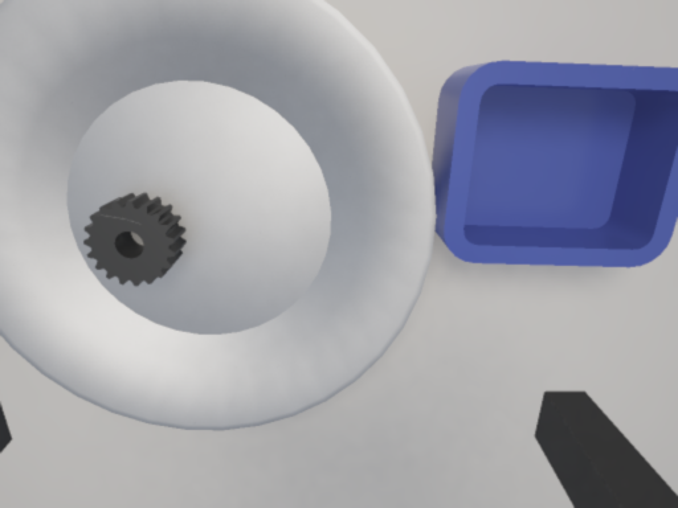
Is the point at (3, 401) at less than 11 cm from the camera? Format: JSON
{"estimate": false}

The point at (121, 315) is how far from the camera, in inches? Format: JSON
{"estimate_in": 9.1}

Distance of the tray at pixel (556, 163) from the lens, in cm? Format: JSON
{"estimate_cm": 21.3}

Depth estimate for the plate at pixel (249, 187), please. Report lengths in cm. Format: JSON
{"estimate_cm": 21.3}

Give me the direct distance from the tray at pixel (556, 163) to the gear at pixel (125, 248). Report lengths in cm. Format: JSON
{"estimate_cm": 19.9}

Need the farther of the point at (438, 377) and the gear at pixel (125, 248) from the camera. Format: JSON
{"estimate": "point at (438, 377)"}

